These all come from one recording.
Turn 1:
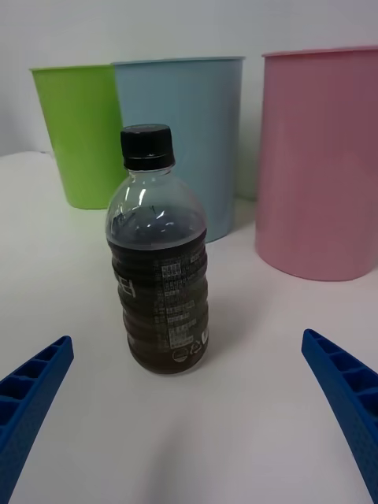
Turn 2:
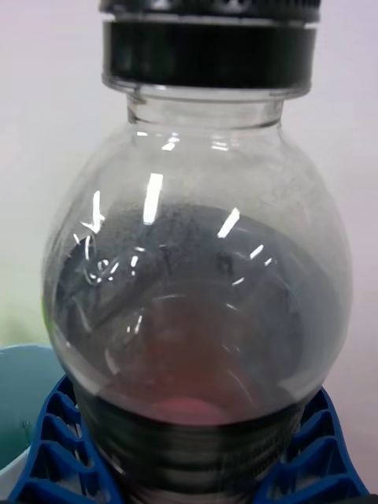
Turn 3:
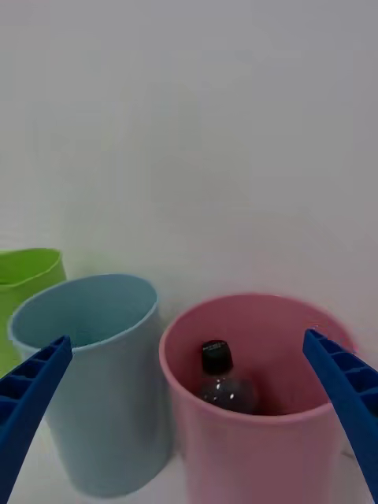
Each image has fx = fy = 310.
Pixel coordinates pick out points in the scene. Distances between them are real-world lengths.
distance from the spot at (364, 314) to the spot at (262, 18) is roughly 11.4 in
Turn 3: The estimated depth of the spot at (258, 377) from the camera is 14.4 in.
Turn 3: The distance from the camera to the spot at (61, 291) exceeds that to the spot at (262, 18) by 5.2 in.
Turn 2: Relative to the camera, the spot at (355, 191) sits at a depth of 11.8 in.
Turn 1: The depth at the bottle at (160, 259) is 7.5 in.
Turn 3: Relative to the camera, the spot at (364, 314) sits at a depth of 12.0 in.
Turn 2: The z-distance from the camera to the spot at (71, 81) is 11.3 in.
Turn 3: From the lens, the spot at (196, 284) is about 16.5 in away.
